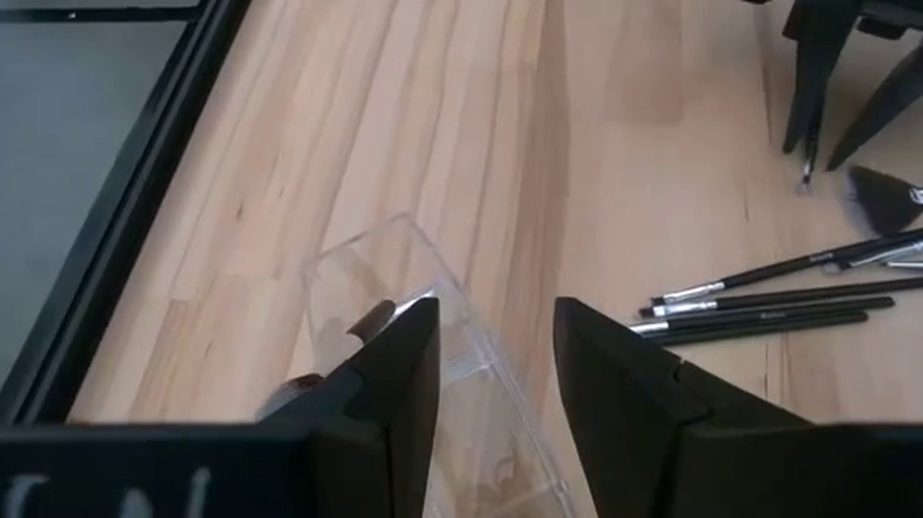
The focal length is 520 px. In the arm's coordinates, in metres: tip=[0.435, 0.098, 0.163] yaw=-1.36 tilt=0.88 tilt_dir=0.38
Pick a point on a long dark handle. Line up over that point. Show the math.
Long dark handle: pixel (692, 334)
Spot straight below the gripper: (544, 441)
Gap right in the picture ≈ 0.078 m
Gap up in the picture ≈ 0.047 m
Picture right, in the arm's axes = (cos(yaw), sin(yaw)) = (cos(-1.36), sin(-1.36)) = (0.209, -0.978)
Picture up, in the arm's axes = (-sin(yaw), cos(yaw)) = (0.978, 0.209)
Move = gap right · picture right + gap up · picture up = 0.078 · (0.209, -0.978) + 0.047 · (0.978, 0.209) = (0.062, -0.066) m
New position = tip + move = (0.435, 0.098) + (0.062, -0.066) = (0.497, 0.032) m
Distance to move = √(0.062² + (-0.066)²) = 0.091 m
Lined up to begin with (within 0.02 m)? 0.091 ≥ 0.02, so no
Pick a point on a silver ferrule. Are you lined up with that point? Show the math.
Silver ferrule: pixel (702, 291)
Spot straight below the gripper: (544, 441)
Gap right in the picture ≈ 0.087 m
Gap up in the picture ≈ 0.069 m
Picture right, in the arm's axes = (cos(yaw), sin(yaw)) = (cos(-1.36), sin(-1.36)) = (0.209, -0.978)
Picture up, in the arm's axes = (-sin(yaw), cos(yaw)) = (0.978, 0.209)
Move = gap right · picture right + gap up · picture up = 0.087 · (0.209, -0.978) + 0.069 · (0.978, 0.209) = (0.086, -0.071) m
New position = tip + move = (0.435, 0.098) + (0.086, -0.071) = (0.521, 0.027) m
Distance to move = √(0.086² + (-0.071)²) = 0.112 m
Lined up (within 0.02 m)? 0.112 ≥ 0.02, so no
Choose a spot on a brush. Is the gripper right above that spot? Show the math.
Brush: pixel (891, 199)
Spot straight below the gripper: (544, 441)
Gap right in the picture ≈ 0.189 m
Gap up in the picture ≈ 0.110 m
Picture right, in the arm's axes = (cos(yaw), sin(yaw)) = (cos(-1.36), sin(-1.36)) = (0.209, -0.978)
Picture up, in the arm's axes = (-sin(yaw), cos(yaw)) = (0.978, 0.209)
Move = gap right · picture right + gap up · picture up = 0.189 · (0.209, -0.978) + 0.110 · (0.978, 0.209) = (0.147, -0.162) m
New position = tip + move = (0.435, 0.098) + (0.147, -0.162) = (0.582, -0.064) m
Distance to move = √(0.147² + (-0.162)²) = 0.219 m
Lined up (within 0.02 m)? 0.219 ≥ 0.02, so no
